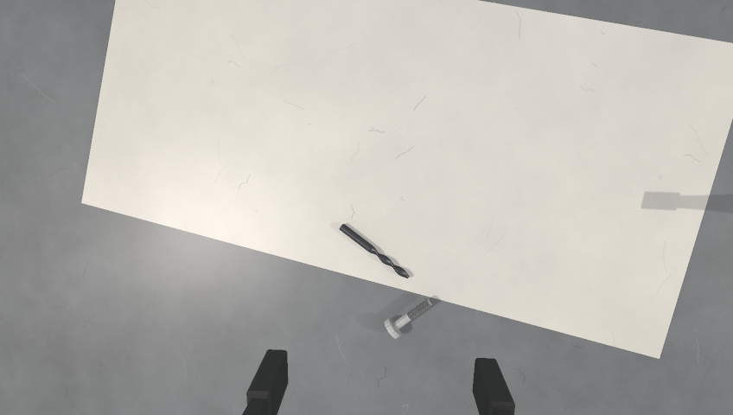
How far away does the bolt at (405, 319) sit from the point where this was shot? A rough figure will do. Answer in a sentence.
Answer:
Its depth is about 0.30 metres.
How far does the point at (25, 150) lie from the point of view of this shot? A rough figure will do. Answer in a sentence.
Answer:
The camera is 0.36 metres from the point at (25, 150).
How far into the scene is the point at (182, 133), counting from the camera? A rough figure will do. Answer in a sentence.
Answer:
I'd say 0.33 metres.
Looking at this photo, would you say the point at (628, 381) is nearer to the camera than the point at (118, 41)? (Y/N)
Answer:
Y.
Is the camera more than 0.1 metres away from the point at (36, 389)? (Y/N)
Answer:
Y.
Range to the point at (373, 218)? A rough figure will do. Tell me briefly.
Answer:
0.31 metres.
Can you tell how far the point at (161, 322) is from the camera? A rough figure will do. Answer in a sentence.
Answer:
I'd say 0.35 metres.
